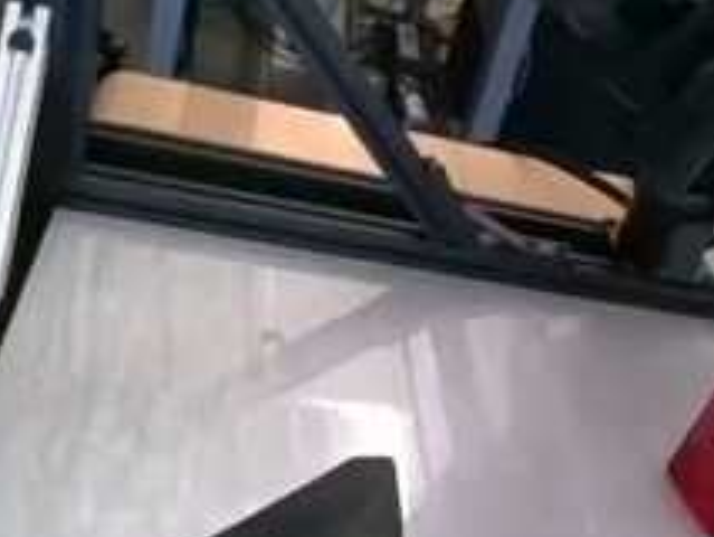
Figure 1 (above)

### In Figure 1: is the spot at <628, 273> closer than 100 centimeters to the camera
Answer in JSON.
{"estimate": true}

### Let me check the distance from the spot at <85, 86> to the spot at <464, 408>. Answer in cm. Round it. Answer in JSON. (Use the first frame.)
{"estimate_cm": 25}

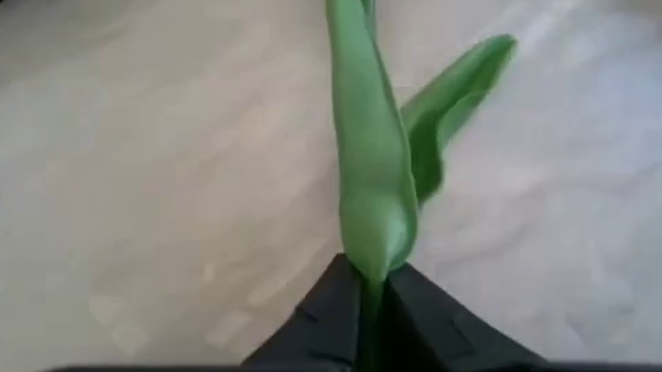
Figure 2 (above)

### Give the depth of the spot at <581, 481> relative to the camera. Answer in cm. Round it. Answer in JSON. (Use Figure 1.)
{"estimate_cm": 52}

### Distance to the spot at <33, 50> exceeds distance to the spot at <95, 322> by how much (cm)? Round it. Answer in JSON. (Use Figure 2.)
{"estimate_cm": 3}

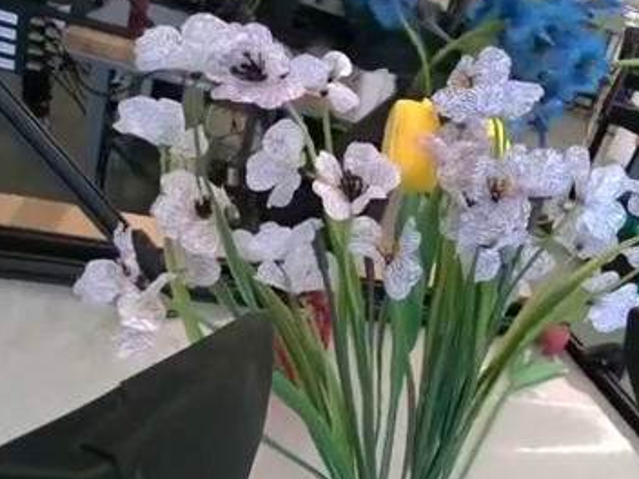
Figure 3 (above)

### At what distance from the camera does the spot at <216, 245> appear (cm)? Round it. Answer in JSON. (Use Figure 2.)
{"estimate_cm": 12}

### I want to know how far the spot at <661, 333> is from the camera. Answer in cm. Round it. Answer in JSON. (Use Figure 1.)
{"estimate_cm": 66}

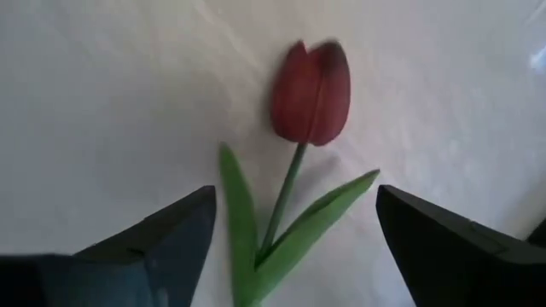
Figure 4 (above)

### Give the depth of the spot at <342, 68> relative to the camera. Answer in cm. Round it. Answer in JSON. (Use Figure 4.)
{"estimate_cm": 14}

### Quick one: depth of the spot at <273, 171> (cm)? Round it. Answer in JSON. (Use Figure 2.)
{"estimate_cm": 13}

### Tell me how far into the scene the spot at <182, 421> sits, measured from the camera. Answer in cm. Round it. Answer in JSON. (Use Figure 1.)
{"estimate_cm": 51}

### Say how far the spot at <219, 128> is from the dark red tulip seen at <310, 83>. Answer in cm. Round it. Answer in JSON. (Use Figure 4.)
{"estimate_cm": 5}

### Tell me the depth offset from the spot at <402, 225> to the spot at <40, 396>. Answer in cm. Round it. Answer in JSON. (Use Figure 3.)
{"estimate_cm": 24}

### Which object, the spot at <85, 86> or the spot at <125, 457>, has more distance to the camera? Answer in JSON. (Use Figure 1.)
{"estimate": "spot at <85, 86>"}

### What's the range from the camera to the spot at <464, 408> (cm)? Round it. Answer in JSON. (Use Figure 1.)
{"estimate_cm": 56}

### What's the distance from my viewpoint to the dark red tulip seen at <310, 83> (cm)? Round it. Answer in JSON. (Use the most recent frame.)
{"estimate_cm": 14}

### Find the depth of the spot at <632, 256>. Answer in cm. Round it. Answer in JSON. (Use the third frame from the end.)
{"estimate_cm": 12}

